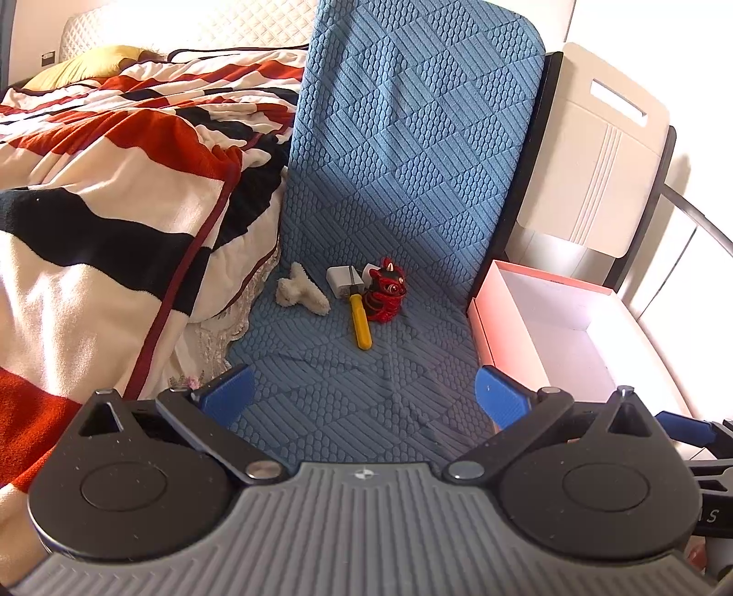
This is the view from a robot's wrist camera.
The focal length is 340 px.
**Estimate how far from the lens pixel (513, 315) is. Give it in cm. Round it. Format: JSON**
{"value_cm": 47}

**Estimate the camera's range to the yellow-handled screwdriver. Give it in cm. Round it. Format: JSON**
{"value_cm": 54}

